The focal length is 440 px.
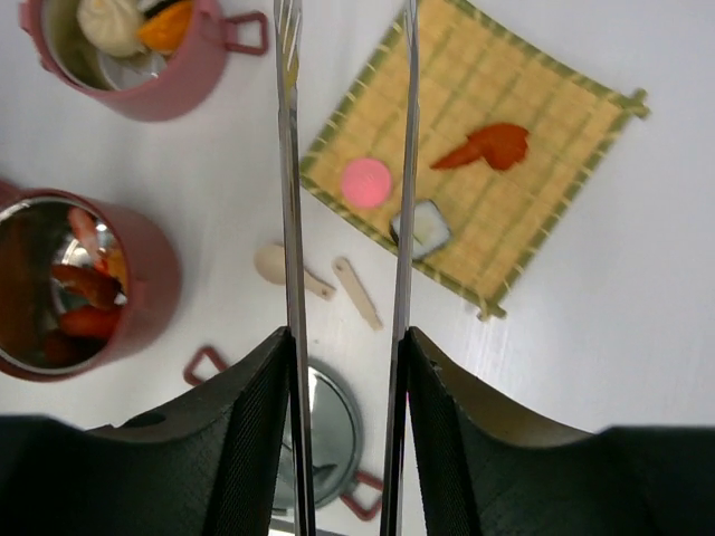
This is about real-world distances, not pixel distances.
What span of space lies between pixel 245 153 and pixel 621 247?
343 mm

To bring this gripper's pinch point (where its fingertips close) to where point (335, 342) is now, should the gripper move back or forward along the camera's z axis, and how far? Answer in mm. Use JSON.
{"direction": "forward", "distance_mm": 248}

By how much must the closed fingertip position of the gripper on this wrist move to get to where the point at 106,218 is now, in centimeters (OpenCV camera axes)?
(-18.0, -5.9, 16.9)

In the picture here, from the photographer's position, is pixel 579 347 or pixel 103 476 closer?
pixel 103 476

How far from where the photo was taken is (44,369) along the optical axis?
331 mm

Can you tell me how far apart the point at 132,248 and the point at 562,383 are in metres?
0.37

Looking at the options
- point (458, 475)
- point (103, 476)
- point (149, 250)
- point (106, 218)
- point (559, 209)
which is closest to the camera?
point (103, 476)

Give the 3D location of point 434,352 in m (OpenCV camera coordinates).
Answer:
(0.020, 0.021, 0.115)

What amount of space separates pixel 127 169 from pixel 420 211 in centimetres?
28.0

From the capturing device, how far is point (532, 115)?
0.37m

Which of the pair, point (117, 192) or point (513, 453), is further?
point (117, 192)

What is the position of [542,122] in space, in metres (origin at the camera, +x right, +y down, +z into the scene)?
(0.158, -0.128, 0.371)

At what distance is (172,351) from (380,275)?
0.21 m

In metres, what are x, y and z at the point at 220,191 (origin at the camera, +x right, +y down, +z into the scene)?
(-0.127, -0.075, 0.405)

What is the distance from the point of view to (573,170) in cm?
36.6

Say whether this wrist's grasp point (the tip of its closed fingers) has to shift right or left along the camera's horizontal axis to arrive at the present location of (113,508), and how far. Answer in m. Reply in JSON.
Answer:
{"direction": "left", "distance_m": 0.020}

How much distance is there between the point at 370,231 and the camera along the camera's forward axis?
1.253 ft

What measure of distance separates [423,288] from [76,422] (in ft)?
1.18

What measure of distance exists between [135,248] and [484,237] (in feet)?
0.92

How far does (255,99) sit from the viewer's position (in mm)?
401

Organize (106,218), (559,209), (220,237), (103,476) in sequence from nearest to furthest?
(103,476)
(106,218)
(559,209)
(220,237)

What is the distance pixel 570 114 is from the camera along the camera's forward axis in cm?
36.6

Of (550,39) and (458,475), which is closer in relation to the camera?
(458,475)

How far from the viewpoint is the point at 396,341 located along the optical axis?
385 millimetres

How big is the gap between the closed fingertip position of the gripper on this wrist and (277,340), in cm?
3.1

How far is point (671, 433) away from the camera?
34 mm

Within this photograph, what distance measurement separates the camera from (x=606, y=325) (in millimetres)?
373
